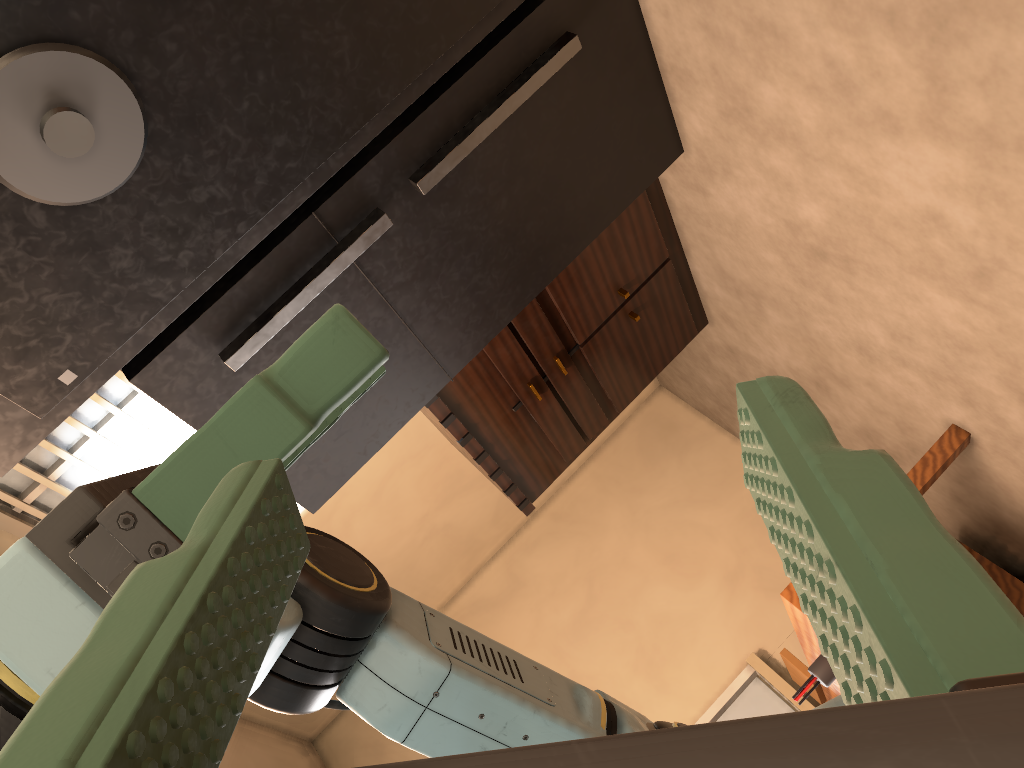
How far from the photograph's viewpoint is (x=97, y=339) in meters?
1.676

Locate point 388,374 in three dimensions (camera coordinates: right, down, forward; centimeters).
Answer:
(-33.6, -2.6, 228.7)

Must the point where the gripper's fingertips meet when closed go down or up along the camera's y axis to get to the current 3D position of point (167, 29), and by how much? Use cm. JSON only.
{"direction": "up", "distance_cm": 63.7}

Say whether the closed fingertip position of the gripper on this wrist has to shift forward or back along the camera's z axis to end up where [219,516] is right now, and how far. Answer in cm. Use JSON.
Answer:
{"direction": "back", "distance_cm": 1.8}

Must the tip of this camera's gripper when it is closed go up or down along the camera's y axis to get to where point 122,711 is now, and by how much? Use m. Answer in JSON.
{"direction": "down", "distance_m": 0.022}

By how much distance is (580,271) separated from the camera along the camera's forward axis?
9.178 ft

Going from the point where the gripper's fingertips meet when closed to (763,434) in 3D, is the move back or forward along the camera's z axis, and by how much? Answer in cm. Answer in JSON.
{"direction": "back", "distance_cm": 2.6}

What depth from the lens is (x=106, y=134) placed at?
1485 millimetres

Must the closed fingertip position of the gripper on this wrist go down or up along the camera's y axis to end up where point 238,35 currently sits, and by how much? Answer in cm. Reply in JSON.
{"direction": "up", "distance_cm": 65.9}

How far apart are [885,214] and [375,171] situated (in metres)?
1.240

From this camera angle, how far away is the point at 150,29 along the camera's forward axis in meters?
1.458

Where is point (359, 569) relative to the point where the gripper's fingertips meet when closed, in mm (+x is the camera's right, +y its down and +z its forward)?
(-102, 108, 408)

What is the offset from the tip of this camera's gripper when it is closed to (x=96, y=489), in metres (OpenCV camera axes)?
(-0.117, 0.014, 0.084)

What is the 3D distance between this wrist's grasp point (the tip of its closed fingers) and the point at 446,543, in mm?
4222

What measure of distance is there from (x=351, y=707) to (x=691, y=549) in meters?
3.818

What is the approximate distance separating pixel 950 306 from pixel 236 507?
2.330m

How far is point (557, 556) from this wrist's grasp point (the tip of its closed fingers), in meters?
4.397

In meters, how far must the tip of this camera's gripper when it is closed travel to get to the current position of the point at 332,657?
0.421

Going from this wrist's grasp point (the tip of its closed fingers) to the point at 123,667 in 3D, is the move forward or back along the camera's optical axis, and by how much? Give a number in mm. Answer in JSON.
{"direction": "back", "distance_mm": 50}

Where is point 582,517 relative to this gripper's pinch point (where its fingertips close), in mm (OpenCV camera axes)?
(379, 702, 4363)
